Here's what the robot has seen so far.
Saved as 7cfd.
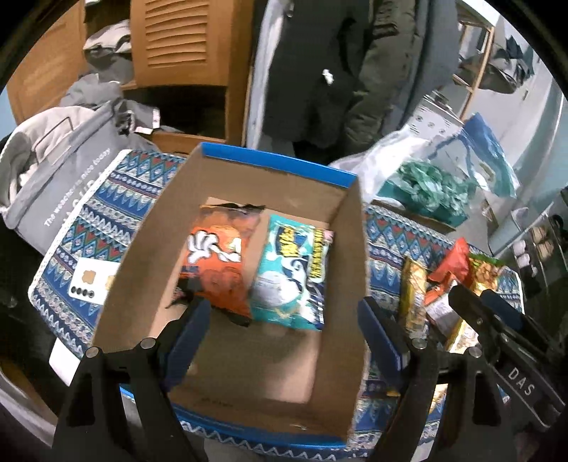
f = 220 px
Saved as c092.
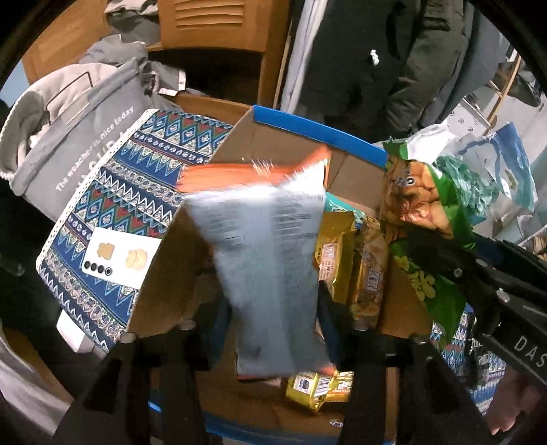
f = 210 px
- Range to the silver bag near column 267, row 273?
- 9.0cm
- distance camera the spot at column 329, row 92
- 39.4cm
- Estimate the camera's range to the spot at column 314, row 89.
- 40.6cm
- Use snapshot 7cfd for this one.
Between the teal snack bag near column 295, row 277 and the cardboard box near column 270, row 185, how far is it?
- 13.7cm
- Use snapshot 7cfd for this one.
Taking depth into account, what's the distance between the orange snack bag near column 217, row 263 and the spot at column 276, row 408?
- 18.6cm
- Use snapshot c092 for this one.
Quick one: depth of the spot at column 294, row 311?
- 9.1cm
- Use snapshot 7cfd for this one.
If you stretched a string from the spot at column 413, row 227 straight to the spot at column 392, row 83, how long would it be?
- 32.1cm
